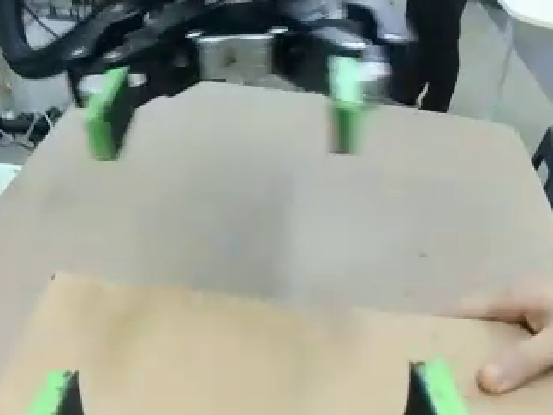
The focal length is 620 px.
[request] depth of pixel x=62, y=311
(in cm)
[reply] 34.0 cm
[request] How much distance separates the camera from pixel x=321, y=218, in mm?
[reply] 610 mm
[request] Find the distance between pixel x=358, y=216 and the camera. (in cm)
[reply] 61.6 cm
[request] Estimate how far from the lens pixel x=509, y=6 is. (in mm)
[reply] 1332 mm
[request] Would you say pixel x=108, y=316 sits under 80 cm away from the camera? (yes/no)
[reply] yes
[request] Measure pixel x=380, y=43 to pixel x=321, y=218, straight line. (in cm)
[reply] 34.6 cm
